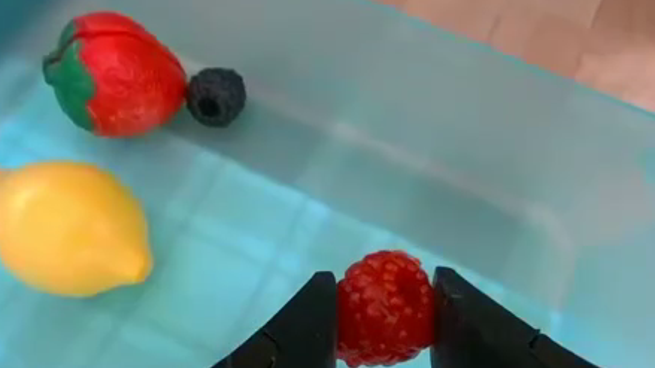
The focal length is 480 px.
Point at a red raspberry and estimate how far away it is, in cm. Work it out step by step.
Location: (384, 307)
Edges: (385, 251), (385, 364)
Size in pixels = 364 − 251 = 113 px
True size ≈ 2.3 cm
Depth = focal length × true size ÷ size in pixels = 480 × 2.3 ÷ 113 = 9.8 cm
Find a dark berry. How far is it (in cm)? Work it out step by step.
Location: (217, 94)
Edges: (216, 67), (216, 127)
Size in pixels = 127 − 67 = 60 px
True size ≈ 2.3 cm
Depth = focal length × true size ÷ size in pixels = 480 × 2.3 ÷ 60 = 18.4 cm
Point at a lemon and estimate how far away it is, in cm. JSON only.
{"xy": [66, 227], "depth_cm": 14.5}
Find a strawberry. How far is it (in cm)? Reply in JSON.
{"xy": [115, 73], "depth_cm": 16.5}
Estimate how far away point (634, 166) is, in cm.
16.0
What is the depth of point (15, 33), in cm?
19.8
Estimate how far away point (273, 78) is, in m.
0.207
